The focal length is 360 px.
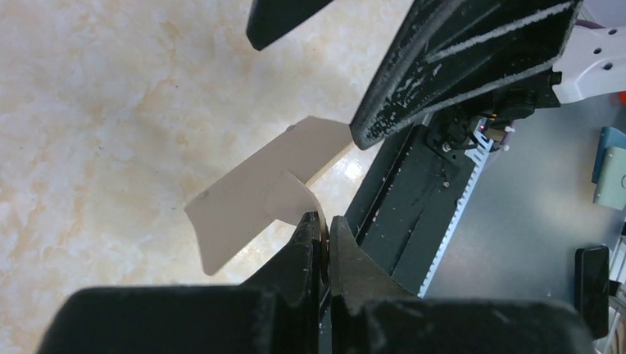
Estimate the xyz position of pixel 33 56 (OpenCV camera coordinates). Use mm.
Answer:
(-253, -110, 327)

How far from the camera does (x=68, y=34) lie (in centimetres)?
33.7

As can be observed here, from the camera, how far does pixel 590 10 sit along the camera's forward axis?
598mm

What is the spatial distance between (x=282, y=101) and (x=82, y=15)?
8.20 inches

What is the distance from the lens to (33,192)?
326mm

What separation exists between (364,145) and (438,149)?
15.57 inches

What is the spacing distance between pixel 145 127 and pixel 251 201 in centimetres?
22.9

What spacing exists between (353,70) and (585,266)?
0.547m

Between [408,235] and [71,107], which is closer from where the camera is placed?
[71,107]

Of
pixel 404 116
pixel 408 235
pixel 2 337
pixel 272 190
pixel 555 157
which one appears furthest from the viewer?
pixel 555 157

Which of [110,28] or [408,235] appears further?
[408,235]

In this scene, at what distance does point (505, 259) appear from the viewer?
547 millimetres

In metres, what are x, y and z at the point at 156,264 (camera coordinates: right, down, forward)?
(-0.159, 0.089, 0.365)

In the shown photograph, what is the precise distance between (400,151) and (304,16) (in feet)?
1.095

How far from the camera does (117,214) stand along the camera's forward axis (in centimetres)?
35.2

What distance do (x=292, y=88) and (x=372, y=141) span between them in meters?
0.310

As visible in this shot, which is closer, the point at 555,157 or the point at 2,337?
the point at 2,337

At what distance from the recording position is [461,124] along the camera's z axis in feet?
1.637

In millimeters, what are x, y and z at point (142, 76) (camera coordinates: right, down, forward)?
(-171, -101, 361)

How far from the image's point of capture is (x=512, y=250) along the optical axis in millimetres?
554

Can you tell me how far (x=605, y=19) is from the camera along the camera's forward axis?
61.4 cm

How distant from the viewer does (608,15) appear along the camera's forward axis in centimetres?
61.6

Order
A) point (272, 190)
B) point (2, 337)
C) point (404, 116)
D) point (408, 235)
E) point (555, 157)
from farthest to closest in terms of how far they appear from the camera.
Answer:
1. point (555, 157)
2. point (408, 235)
3. point (2, 337)
4. point (272, 190)
5. point (404, 116)
